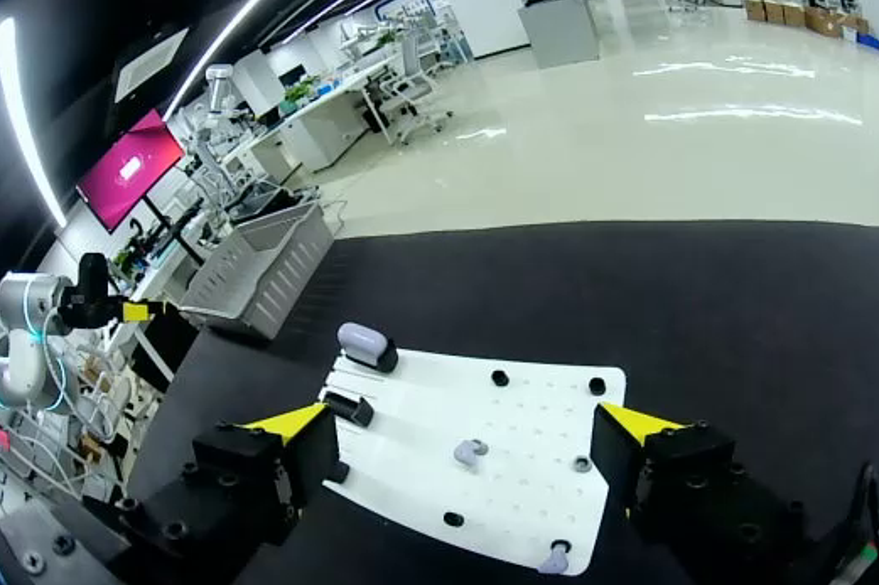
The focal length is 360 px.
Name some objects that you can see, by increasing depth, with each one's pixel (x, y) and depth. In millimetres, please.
small gray plastic part: [557, 562], 163 mm
small gray plastic part: [468, 452], 246 mm
white perforated board: [476, 456], 256 mm
black plastic part: [358, 412], 288 mm
small gray plastic part: [365, 344], 308 mm
gray plastic basket: [257, 273], 654 mm
office chair: [410, 91], 2830 mm
white desk: [253, 150], 3526 mm

